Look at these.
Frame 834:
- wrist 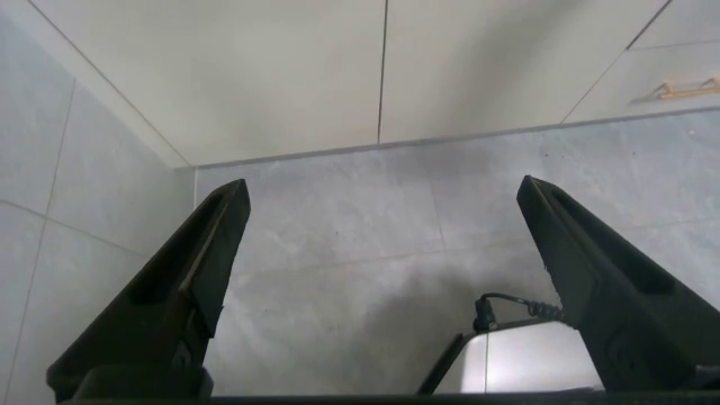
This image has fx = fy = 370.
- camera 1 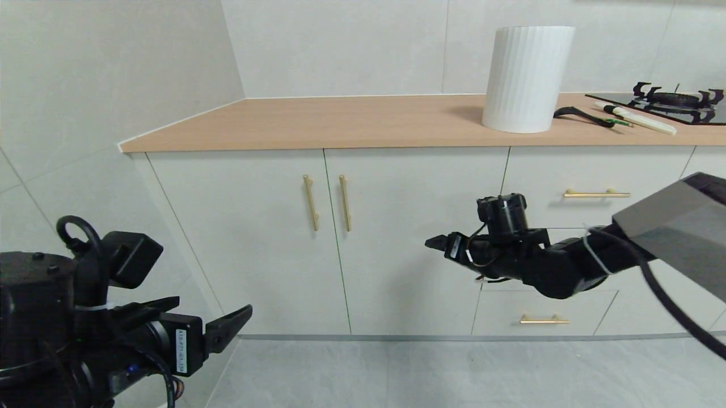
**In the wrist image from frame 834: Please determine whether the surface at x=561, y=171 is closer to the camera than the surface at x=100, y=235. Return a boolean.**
false

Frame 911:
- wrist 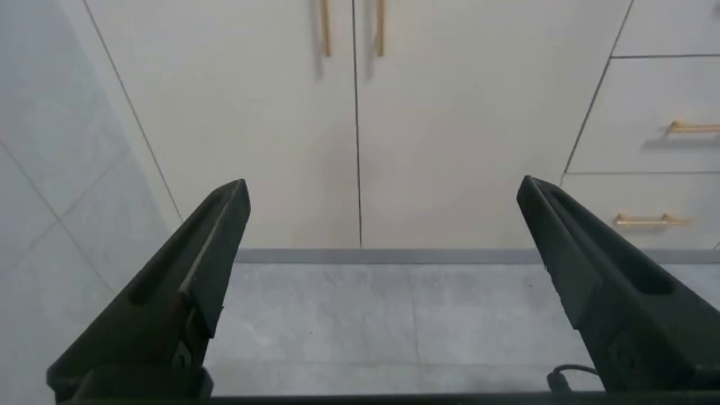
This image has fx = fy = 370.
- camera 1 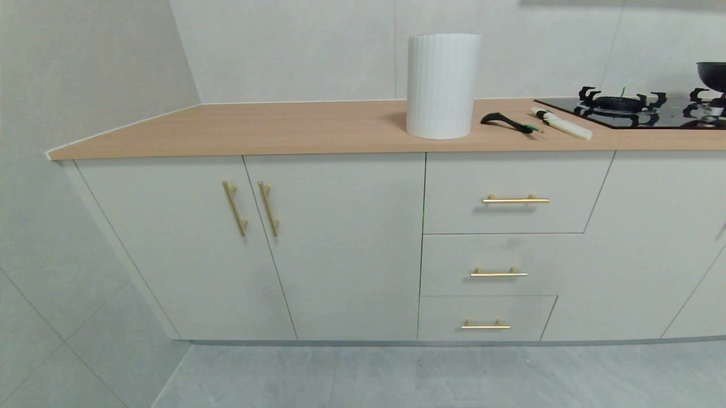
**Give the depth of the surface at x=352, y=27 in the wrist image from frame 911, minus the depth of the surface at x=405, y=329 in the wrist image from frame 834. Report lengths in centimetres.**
-19.3

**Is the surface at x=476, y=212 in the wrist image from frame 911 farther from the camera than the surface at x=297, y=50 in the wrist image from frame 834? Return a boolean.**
true

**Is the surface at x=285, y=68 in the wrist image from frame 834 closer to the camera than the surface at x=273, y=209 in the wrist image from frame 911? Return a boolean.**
true

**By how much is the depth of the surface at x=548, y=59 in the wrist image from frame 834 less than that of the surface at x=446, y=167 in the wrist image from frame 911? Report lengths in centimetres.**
11.3

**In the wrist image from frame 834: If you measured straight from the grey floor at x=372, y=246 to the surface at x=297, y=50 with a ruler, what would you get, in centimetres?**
44.6

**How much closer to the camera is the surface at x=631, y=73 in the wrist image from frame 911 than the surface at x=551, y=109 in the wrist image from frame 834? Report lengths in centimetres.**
15.0

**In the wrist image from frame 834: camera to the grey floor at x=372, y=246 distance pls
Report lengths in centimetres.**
81.4

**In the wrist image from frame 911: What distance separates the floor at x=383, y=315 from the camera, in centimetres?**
84.6

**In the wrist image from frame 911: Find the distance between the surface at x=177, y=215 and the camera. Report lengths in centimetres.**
79.6

